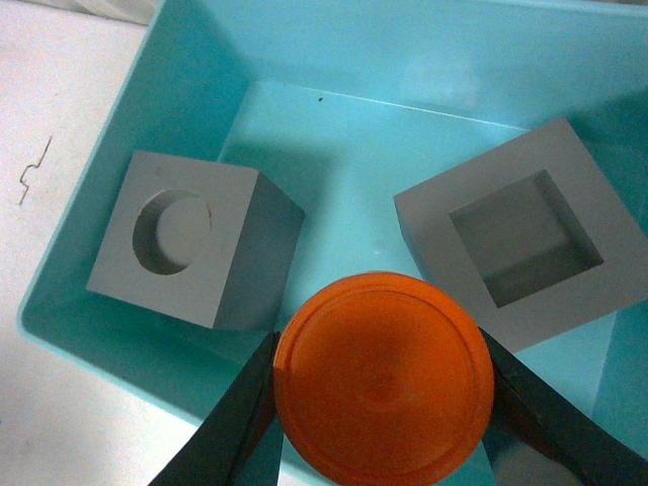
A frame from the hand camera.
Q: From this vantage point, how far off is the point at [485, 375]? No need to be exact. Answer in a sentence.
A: The distance from the camera to the point at [485, 375] is 8 centimeters.
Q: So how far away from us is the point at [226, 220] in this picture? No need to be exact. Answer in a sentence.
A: Seen from the camera, the point at [226, 220] lies at a depth of 22 centimeters.
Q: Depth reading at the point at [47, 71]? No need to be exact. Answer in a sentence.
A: In this image, the depth of the point at [47, 71] is roughly 42 centimeters.
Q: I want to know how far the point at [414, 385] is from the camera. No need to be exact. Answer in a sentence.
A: Seen from the camera, the point at [414, 385] lies at a depth of 8 centimeters.
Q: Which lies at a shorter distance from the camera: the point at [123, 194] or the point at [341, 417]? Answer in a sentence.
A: Weighing the point at [123, 194] against the point at [341, 417] for camera distance, the nearer is the point at [341, 417].
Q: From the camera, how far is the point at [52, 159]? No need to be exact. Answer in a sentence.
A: The range from the camera to the point at [52, 159] is 39 centimeters.
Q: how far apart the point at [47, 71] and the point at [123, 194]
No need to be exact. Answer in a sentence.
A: The distance separating the point at [47, 71] and the point at [123, 194] is roughly 28 centimeters.
